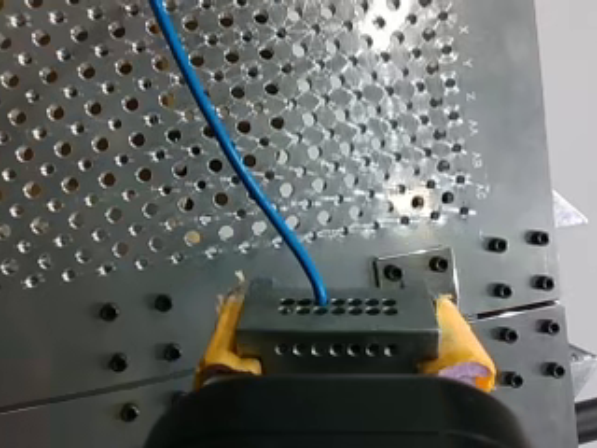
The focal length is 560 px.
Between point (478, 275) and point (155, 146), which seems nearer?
point (155, 146)

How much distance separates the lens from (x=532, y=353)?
0.367 meters

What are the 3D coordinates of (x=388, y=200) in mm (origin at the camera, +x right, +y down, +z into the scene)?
(56, -15, 348)

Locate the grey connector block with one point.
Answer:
(336,331)

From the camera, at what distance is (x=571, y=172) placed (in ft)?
1.287

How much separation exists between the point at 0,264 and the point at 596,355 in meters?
0.393

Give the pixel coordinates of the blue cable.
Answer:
(239,172)

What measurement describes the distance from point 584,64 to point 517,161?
0.333 feet

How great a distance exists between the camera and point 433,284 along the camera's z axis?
1.146 ft

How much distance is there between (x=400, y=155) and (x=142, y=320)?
0.183m

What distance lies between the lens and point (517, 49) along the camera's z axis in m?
0.351

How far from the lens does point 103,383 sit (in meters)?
0.333

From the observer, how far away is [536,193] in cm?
36.0

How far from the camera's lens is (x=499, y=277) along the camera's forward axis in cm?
36.0

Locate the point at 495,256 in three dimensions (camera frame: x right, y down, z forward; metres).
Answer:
(0.128, 0.021, 0.359)

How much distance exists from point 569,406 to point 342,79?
0.873ft

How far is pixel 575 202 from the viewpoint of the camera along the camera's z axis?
1.294ft

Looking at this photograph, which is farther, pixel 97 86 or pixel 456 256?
pixel 456 256

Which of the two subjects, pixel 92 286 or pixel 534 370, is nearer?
pixel 92 286
